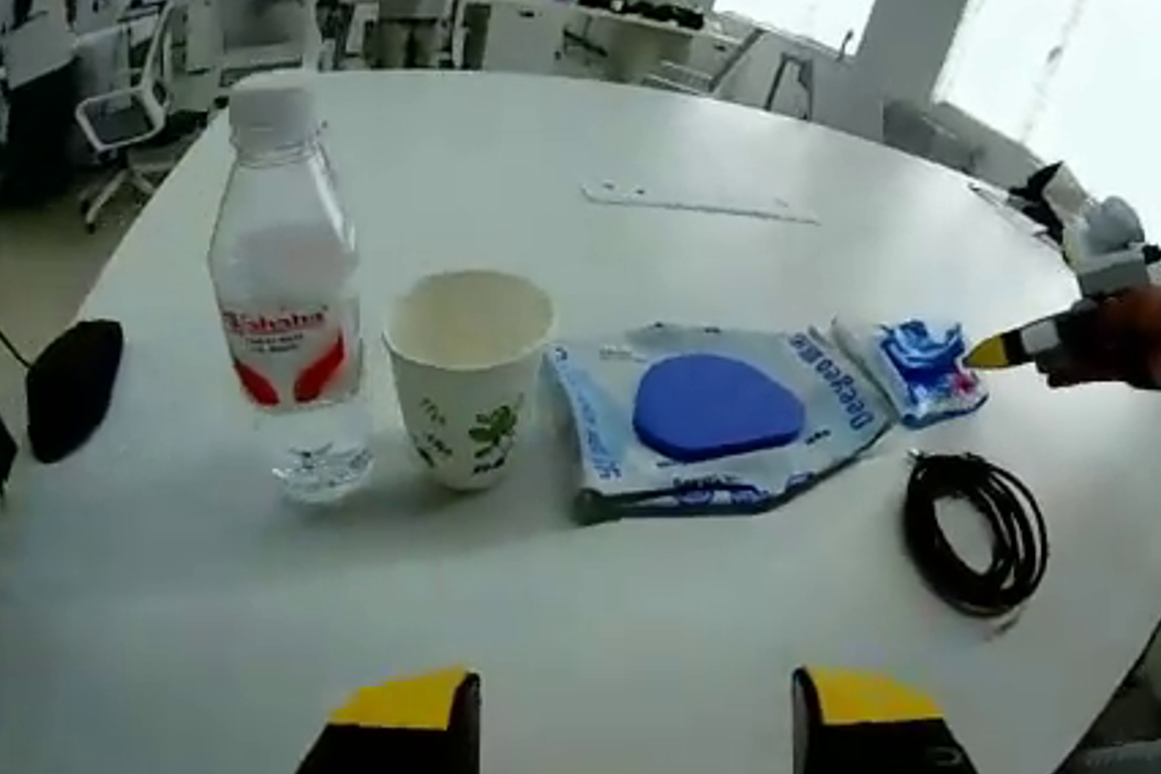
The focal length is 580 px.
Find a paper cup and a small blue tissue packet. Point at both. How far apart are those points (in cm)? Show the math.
Paper cup: at (467, 331), depth ≈ 24.5 cm
Small blue tissue packet: at (908, 358), depth ≈ 40.9 cm
Difference in the image plane ≈ 28.4 cm
Depth difference = 40.9 - 24.5 = 16.4 cm
Total distance = √(difference in the image plane² + depth difference²) = √(28.4² + 16.4²) = 32.8 cm
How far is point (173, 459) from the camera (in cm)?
22.1
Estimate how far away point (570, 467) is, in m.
0.285
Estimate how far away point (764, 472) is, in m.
0.303
